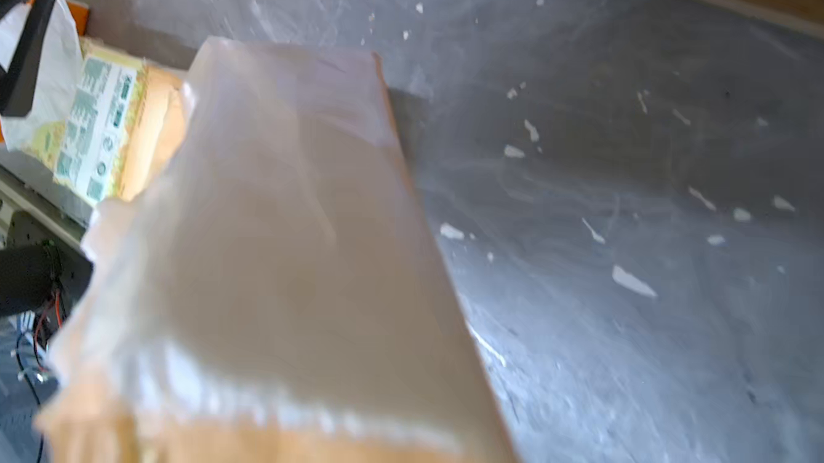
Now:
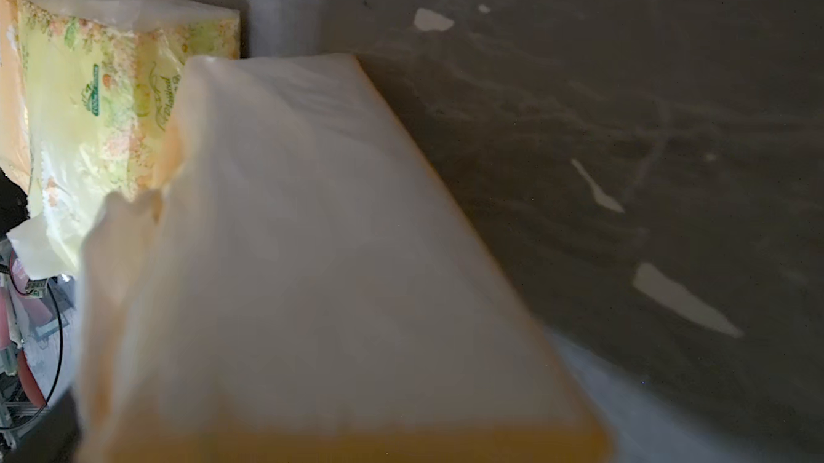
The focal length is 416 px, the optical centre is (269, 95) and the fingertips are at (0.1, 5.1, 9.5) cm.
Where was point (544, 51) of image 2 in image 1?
[568, 170]
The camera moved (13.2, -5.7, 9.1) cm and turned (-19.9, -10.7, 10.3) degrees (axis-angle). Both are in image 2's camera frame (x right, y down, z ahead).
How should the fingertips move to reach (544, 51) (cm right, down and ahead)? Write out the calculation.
Same point in image 1: (568, 170)
Lens distortion: small
Without the rotation = (568, 170) rotated by (19.9, 10.7, -10.3) degrees = (712, -50)
Parallax in x = 712 - 544 = 168 px
Pixels from centre = 712 - 269 = 443 px
Depth = (focal length · move right - pixels from centre · move ahead) / parallax = (416 · 13.2 - 443 · 9.1) / 168 = (5491.2 - 4031.3) / 168 = 1459.9 / 168 = 8.7 cm
Right of the camera = (x - centre x) · depth / focal length = (544 - 269) · 8.7 / 416 = 5.8 cm
Down from the camera = (y - centre y) · depth / focal length = (51 - 95) · 8.7 / 416 = -0.9 cm
From the fingertips = (right, down, depth) - fingertips = (5.8, -0.9, 8.7) - (0.1, 5.1, 9.5) = (5.7, -6.0, -0.8) cm
Between the fingers? no
